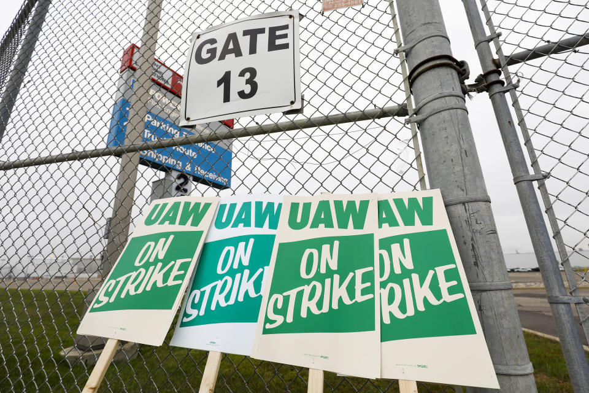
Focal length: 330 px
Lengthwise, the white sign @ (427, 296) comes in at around sixty-four centimetres.
